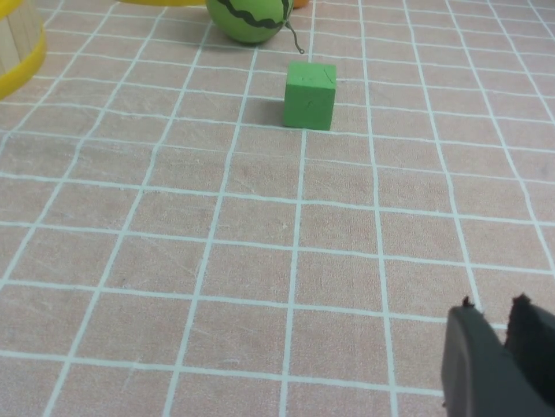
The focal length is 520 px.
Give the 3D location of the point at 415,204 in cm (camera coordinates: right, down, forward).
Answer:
(8.7, -0.3, 32.9)

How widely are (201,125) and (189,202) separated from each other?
8.4 centimetres

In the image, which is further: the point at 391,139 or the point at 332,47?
the point at 332,47

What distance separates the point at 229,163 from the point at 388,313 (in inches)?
5.83

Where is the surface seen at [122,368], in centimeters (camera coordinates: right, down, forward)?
(-6.9, 7.2, 23.6)

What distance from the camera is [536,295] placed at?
27.9 centimetres

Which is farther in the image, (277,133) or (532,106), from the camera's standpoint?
(532,106)

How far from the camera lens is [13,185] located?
1.061 feet

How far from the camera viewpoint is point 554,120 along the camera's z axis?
410 millimetres

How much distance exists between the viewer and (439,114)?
1.336 feet

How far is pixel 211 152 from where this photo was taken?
0.358m

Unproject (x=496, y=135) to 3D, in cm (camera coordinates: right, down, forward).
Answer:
(16.3, -5.4, 39.1)

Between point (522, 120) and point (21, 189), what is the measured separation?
0.360 m

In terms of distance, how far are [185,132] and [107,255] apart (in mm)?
122

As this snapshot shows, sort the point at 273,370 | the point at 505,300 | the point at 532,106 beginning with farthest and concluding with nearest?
1. the point at 532,106
2. the point at 505,300
3. the point at 273,370

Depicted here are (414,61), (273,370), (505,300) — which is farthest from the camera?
(414,61)

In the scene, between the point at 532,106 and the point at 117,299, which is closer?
the point at 117,299

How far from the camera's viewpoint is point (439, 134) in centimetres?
38.8

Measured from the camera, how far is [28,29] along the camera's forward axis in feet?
1.337

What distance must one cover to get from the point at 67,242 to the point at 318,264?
138 millimetres

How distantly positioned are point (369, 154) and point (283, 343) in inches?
6.51

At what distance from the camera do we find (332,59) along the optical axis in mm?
466

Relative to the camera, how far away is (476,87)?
17.40 inches
